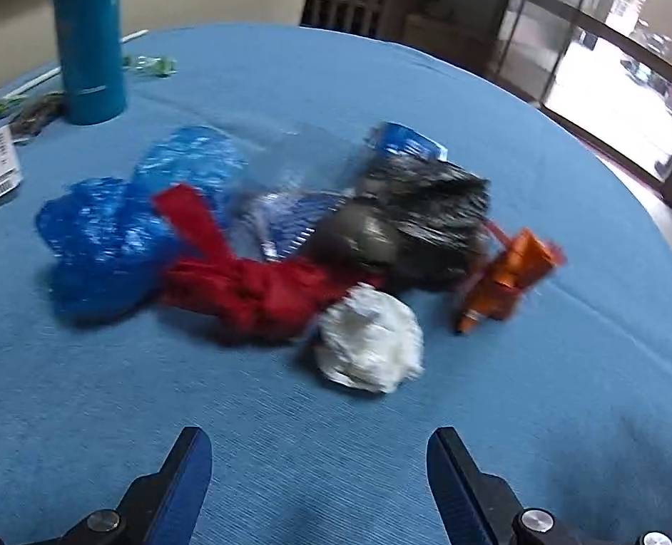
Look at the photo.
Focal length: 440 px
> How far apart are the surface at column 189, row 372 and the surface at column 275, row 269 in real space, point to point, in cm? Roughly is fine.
7 centimeters.
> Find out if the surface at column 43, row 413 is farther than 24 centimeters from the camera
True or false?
False.
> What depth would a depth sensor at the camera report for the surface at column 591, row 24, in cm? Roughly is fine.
185 centimeters.
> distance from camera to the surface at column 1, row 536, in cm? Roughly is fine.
13 centimeters.
